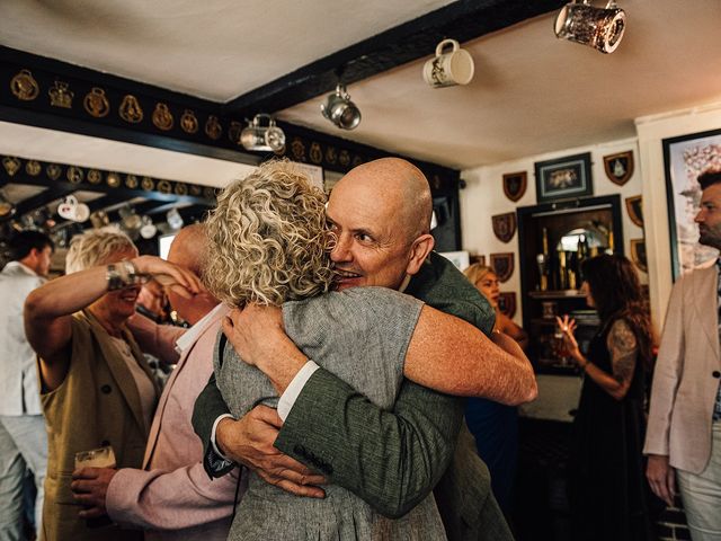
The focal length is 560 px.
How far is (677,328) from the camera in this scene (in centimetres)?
243

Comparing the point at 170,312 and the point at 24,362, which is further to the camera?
the point at 170,312

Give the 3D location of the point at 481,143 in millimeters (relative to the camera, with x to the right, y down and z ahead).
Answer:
(1072, -1122, 4922)

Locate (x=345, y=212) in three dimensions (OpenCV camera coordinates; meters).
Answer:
(-0.03, -0.11, 1.09)

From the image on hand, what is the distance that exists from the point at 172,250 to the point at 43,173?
13.8 ft

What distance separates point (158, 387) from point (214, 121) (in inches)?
87.2

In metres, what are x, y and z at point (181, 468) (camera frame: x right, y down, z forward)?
(-0.44, 0.49, 1.38)

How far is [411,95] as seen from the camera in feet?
11.9

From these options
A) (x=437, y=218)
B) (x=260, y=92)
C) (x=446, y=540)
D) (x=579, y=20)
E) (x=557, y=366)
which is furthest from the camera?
(x=437, y=218)

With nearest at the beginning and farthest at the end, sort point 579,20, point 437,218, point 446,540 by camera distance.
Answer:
point 446,540
point 579,20
point 437,218

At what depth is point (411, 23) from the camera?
266cm

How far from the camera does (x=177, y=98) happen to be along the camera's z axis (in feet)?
11.7

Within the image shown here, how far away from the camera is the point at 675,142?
417 centimetres

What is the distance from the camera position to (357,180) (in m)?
1.08

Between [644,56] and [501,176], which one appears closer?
[644,56]

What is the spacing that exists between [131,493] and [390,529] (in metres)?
0.74

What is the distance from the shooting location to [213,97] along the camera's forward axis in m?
3.68

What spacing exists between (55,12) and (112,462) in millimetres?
2027

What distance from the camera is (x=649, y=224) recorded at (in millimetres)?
4355

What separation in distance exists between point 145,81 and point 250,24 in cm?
109

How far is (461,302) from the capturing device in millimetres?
1106

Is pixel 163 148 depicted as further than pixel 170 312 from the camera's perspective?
No

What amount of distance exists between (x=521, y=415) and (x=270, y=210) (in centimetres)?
502
